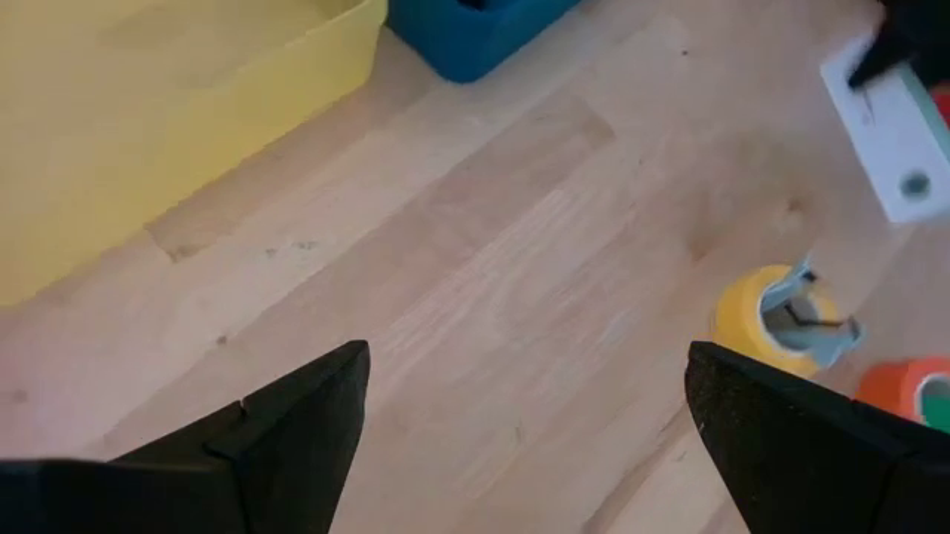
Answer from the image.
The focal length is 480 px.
<question>Should a hand pushing the yellow tape roll at pixel x=739, y=333 toward the gripper rest on its right side, camera's view?</question>
<answer>Yes.</answer>
<question>Does the left half of the photo contain less or more of the yellow tape roll at pixel x=739, y=333 than the right half?</question>
<answer>Less.</answer>
<question>Say someone nudges the yellow bin at pixel x=153, y=86 straight toward the middle of the picture. Would it slide right or left?</question>
<answer>Right.</answer>
